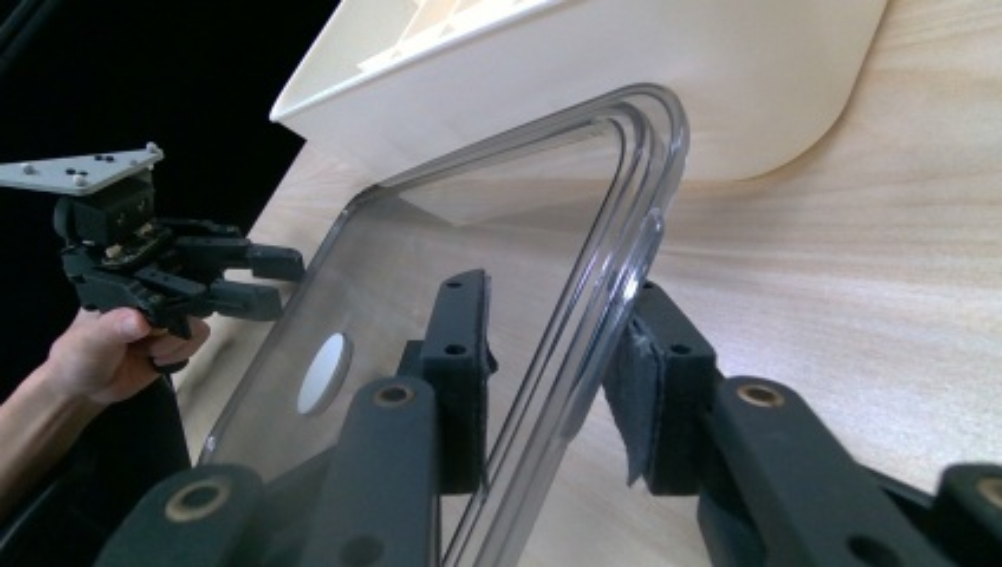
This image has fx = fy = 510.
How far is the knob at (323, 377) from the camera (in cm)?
25.2
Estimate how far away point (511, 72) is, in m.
0.142
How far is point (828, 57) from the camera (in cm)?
11.8
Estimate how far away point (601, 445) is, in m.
0.138
